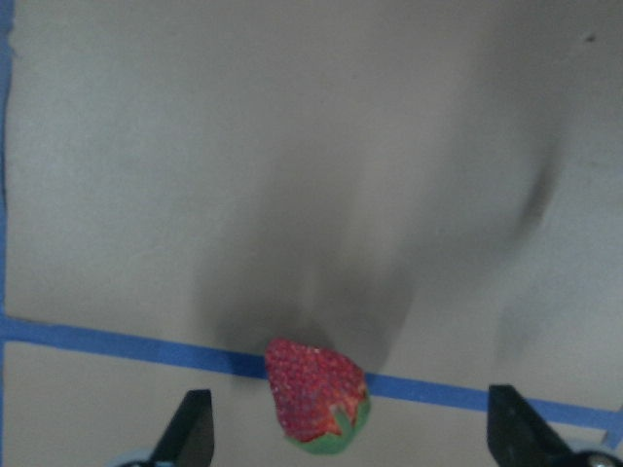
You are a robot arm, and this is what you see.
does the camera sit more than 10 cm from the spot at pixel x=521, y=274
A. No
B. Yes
B.
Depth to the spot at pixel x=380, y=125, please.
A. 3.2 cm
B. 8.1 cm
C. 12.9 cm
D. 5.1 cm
C.
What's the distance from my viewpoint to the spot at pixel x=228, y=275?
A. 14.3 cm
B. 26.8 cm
A.
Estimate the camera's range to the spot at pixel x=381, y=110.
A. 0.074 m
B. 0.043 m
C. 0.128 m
C.
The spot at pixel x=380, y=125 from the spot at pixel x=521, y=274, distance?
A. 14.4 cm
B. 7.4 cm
B.
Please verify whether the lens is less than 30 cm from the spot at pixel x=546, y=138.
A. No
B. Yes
B.
